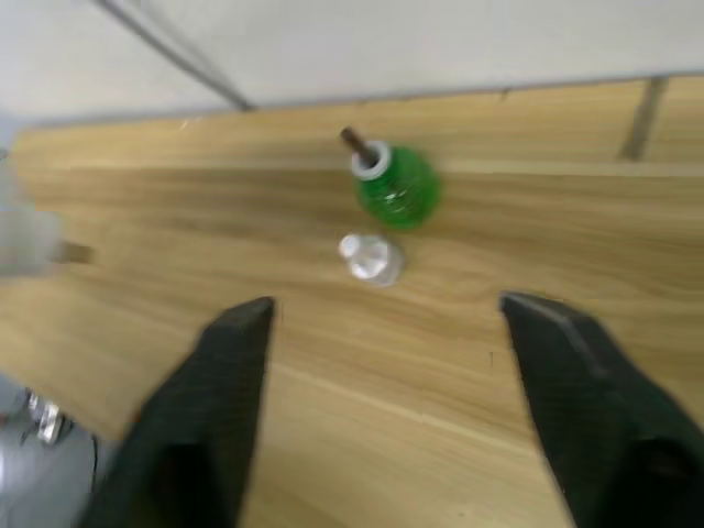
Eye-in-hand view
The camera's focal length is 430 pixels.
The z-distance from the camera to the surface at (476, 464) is 8 inches.
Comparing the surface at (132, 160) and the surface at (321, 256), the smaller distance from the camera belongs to the surface at (321, 256).
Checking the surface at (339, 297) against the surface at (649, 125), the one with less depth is the surface at (649, 125).
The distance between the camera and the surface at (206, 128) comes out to 16 inches.
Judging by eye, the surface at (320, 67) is 12 inches from the camera.
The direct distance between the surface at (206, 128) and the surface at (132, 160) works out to 4 inches.
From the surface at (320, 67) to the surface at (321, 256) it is 5 inches.
